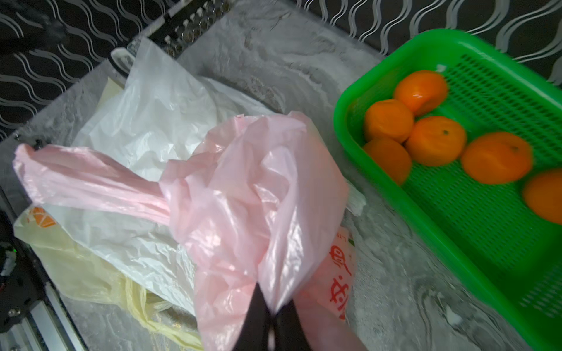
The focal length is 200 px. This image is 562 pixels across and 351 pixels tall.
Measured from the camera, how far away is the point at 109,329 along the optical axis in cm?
30.0

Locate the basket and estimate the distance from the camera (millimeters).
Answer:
(486,231), 309 millimeters

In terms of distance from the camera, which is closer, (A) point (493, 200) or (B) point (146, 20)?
(A) point (493, 200)

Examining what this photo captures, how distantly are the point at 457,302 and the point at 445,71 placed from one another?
347 millimetres

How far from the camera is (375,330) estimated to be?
281mm

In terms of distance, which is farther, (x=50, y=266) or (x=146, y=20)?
(x=146, y=20)

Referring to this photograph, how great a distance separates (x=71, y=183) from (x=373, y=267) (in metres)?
0.360

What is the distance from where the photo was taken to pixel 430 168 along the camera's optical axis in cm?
34.5

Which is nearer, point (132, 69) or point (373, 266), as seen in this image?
point (373, 266)

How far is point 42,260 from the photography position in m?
0.301

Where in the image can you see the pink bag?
(243,198)

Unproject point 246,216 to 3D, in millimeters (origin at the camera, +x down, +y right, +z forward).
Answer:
(19, -12, 92)

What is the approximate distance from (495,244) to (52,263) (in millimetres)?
683

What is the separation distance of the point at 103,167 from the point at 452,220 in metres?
0.448

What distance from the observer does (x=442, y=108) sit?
369 mm

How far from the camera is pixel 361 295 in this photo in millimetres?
294

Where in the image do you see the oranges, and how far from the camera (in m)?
(435, 139), 0.304 m

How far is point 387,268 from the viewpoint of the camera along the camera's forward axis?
0.304 m

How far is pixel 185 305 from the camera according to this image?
268 mm

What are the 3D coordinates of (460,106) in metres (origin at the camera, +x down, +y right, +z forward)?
(-0.109, 0.338, 0.351)
